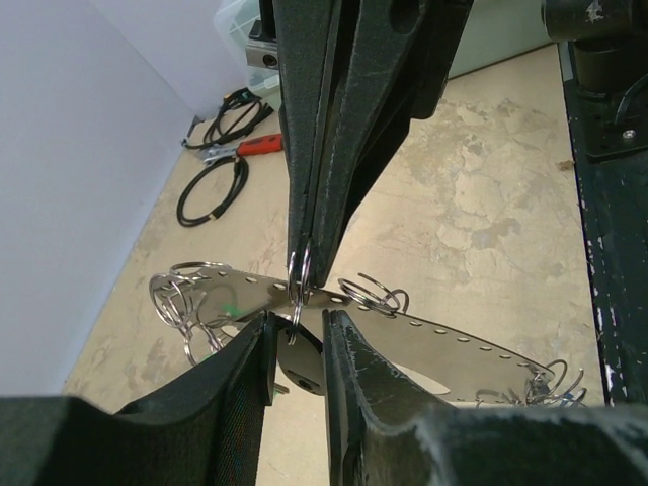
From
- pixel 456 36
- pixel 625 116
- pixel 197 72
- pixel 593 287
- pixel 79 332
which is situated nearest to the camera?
pixel 456 36

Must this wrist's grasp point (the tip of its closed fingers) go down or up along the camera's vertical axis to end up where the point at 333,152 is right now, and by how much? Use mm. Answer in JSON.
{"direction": "up", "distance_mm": 51}

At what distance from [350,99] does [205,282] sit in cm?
8.6

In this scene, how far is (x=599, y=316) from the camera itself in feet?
1.09

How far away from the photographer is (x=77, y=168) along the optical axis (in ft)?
2.49

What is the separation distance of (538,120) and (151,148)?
727 millimetres

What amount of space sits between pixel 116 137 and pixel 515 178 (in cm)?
72.2

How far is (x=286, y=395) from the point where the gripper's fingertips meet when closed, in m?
0.32

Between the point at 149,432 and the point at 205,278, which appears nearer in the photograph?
the point at 149,432

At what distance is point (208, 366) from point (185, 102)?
1.00 m

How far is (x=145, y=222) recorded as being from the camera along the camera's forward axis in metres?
0.86

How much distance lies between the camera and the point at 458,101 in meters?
0.56

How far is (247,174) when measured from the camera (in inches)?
28.53

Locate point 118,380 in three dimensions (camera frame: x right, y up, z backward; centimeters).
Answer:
(-28.4, -19.0, -59.8)

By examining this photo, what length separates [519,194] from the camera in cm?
43.6

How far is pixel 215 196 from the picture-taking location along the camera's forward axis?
0.74 meters

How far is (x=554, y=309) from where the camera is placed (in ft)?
1.17

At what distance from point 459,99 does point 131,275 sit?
0.59 m

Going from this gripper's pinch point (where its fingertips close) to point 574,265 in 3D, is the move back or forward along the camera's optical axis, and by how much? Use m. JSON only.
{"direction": "forward", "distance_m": 0.219}

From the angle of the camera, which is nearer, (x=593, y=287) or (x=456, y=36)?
(x=456, y=36)

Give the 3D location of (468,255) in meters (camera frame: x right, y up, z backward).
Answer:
(0.142, -0.012, -0.426)

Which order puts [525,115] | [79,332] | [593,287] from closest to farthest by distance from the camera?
[593,287], [525,115], [79,332]

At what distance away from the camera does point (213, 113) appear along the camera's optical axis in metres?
1.01

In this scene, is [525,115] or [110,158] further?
[110,158]

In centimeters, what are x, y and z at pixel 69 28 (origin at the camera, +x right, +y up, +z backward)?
(-45.7, 38.4, -77.7)

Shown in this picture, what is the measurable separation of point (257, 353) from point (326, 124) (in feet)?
0.21

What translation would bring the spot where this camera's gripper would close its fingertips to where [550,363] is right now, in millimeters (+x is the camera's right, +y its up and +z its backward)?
(183, -69, -187)
